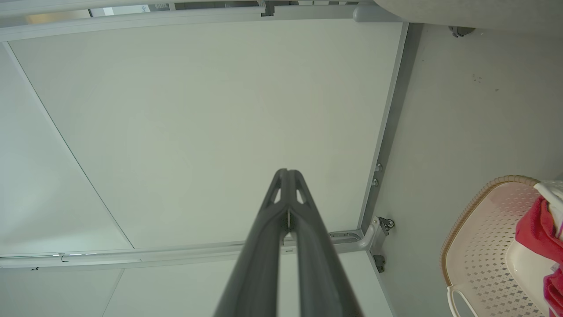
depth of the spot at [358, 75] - 28.3 inches
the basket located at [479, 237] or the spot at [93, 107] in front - the basket located at [479, 237]
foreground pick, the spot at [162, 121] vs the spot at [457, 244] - the spot at [457, 244]
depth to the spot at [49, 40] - 23.5 inches
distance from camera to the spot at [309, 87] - 28.7 inches
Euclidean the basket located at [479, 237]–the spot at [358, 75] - 21.5 inches
